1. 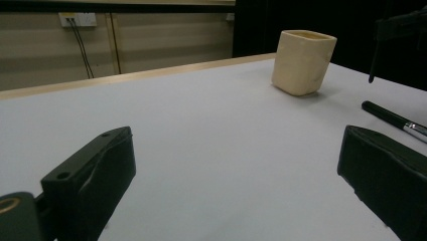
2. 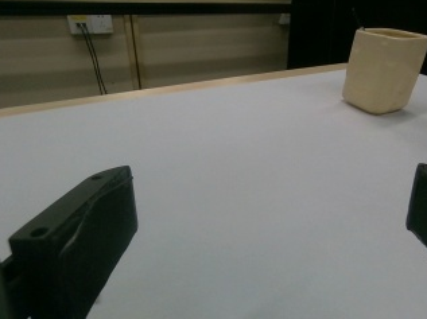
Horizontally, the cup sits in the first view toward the right.
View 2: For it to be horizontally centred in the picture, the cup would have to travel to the left.
